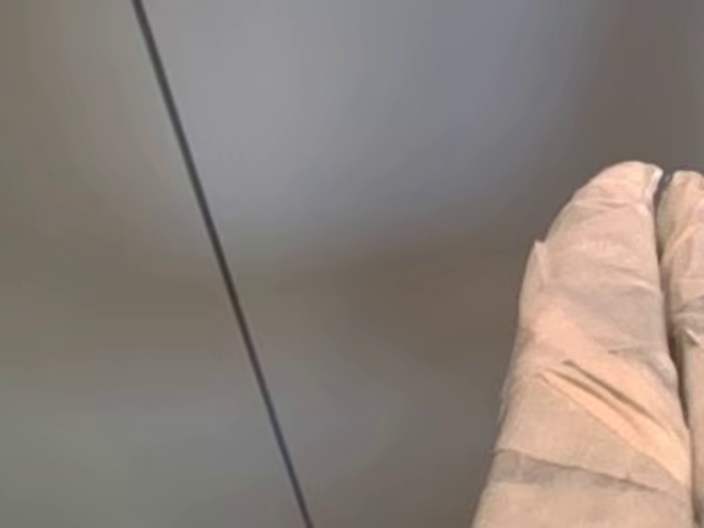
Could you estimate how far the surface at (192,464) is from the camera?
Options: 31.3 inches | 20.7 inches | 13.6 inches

31.3 inches

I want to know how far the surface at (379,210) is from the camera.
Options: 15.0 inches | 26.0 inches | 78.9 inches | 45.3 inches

26.0 inches

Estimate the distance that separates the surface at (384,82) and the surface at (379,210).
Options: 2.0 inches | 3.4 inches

3.4 inches

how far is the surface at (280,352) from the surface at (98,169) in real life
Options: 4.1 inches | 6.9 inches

6.9 inches

